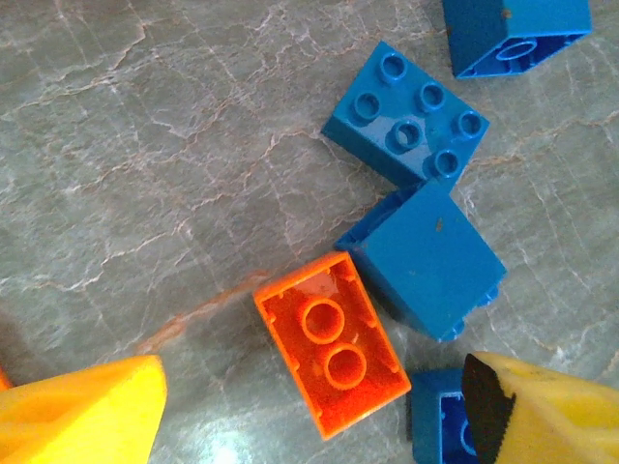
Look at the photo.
Centering the tool tip on the upturned orange brick at (334, 353) calls for a sideways translation of 7 millimeters right.
Looking down the gripper's axis, the fingertips are behind the upturned orange brick at (334, 353) by 19 millimeters.
